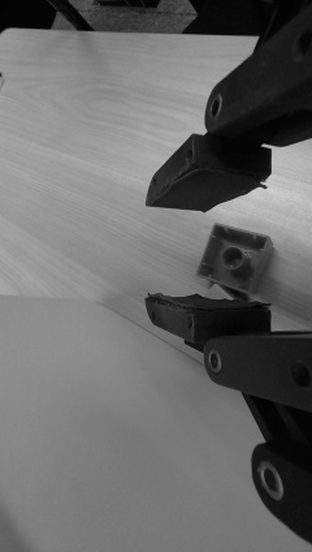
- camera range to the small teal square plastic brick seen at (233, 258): 15.9 centimeters.
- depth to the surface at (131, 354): 14.3 centimeters.
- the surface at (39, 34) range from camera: 28.6 centimeters.
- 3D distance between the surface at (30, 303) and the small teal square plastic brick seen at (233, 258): 11.4 centimeters.
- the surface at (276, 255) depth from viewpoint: 16.3 centimeters.
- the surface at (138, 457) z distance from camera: 7.7 centimeters.
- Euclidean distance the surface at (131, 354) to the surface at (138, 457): 6.7 centimeters.
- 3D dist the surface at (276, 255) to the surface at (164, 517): 13.7 centimeters.
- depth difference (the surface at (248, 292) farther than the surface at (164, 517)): 8.9 centimeters.
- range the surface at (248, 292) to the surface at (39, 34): 33.3 centimeters.
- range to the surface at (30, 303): 15.2 centimeters.
